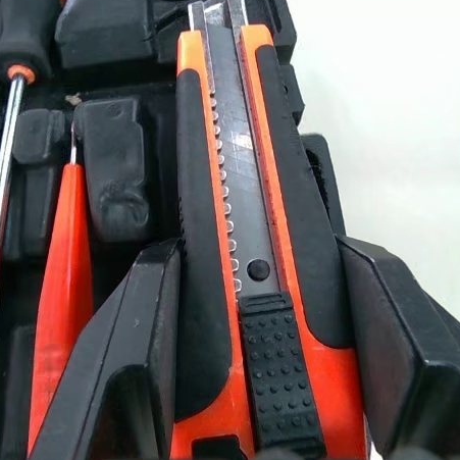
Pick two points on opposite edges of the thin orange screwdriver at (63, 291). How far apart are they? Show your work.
Real size ≈ 1.3 cm
Endpoints: (41, 288), (92, 297)
Apparent size = √((92 - 41)² + (297 - 288)²) = 52 px
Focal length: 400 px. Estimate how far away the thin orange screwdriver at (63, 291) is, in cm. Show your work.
Depth = focal length · real size / apparent size = 400 · 1.3 / 52 = 10.0 cm
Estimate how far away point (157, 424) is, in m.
0.06
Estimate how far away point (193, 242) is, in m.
0.09
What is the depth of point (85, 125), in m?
0.12
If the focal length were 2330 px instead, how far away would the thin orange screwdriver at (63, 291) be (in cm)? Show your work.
Depth = focal length · real size / apparent size = 2330 · 1.3 / 52 = 58.2 cm
